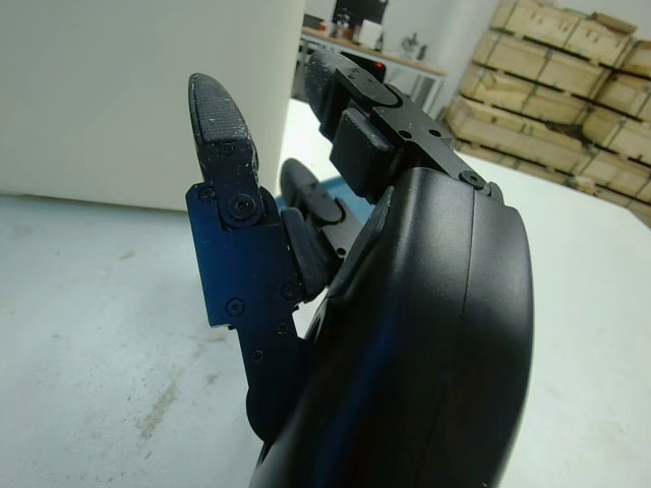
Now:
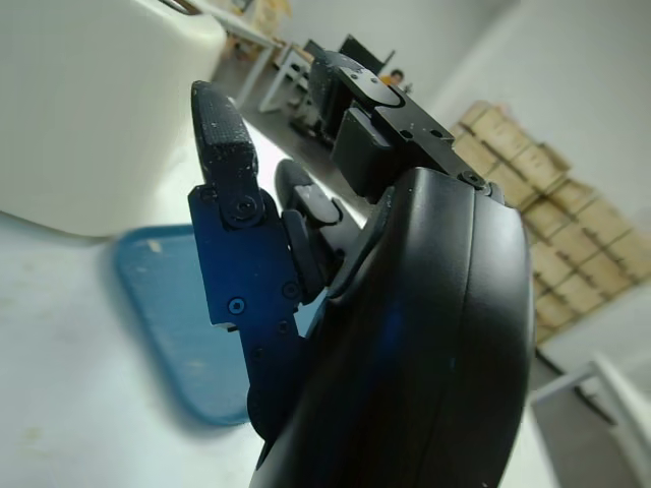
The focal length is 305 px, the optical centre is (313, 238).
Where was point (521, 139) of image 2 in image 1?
[567, 19]
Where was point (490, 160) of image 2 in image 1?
[540, 53]
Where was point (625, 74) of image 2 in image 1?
out of view
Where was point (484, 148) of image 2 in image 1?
[528, 44]
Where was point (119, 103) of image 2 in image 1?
[255, 67]
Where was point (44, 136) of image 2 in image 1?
hidden
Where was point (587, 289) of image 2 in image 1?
out of view
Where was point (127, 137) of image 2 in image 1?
[265, 102]
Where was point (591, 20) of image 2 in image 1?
out of view
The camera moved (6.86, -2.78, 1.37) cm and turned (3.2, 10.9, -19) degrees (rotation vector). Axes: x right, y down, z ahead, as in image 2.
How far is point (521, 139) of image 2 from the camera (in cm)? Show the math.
Match in image 1: (567, 19)
Lens distortion: too large to triangulate
Estimated depth ≈ 283.9 cm
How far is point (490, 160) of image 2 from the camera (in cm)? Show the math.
Match in image 1: (540, 53)
Lens distortion: small
Corrected for the turn = (540, 53) rotated by (-3.2, -10.9, 19) degrees = (494, 158)
Disparity in x = 494 - 490 = 4 px, too small to triangulate
Estimated depth ≈ 294.6 cm
